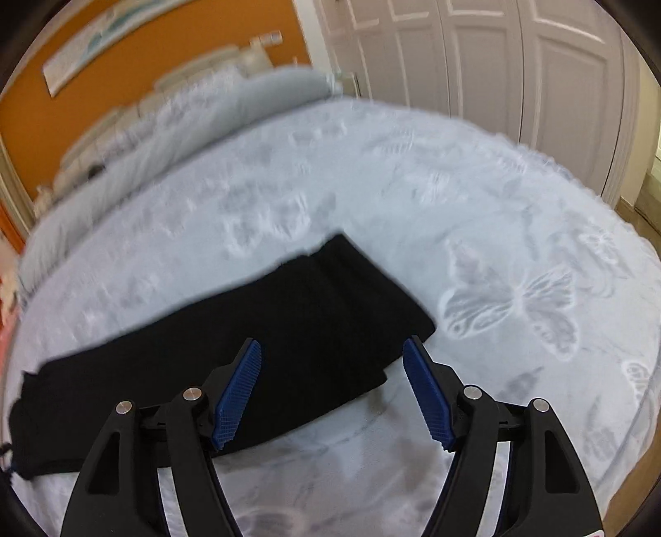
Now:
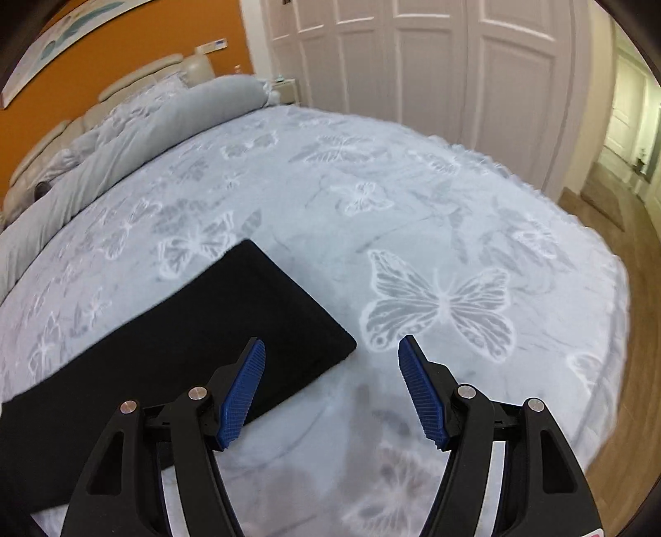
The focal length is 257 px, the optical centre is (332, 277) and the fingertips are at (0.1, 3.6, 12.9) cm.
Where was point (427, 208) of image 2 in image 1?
[499, 204]
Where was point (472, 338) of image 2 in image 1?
[542, 333]
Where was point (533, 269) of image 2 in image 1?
[596, 272]
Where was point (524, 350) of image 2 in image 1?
[587, 350]
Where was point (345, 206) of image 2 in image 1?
[421, 196]
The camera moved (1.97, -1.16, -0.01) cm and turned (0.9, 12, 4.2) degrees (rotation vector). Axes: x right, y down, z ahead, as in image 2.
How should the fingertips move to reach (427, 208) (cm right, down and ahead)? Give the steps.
In image 1: (499, 204)
Lens distortion: too large to triangulate
Depth by eye: about 25.5 cm
Right of the camera: about 10.3 cm
Down from the camera: about -7.4 cm
Offset = (right, down, depth) - fingertips = (10.3, -7.4, 25.5) - (0.1, 3.6, 12.9) = (10.2, -11.0, 12.6) cm
If I closed now, would that point be between the fingertips? no
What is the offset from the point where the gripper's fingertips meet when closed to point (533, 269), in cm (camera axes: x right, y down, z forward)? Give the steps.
In image 1: (596, 272)
Lens distortion: too large to triangulate
Depth by eye: about 18.8 cm
Right of the camera: about 19.1 cm
Down from the camera: about -0.8 cm
Offset = (right, down, depth) - fingertips = (19.1, -0.8, 18.8) - (0.1, 3.6, 12.9) = (19.0, -4.4, 5.9) cm
If I closed now, would that point be between the fingertips? no
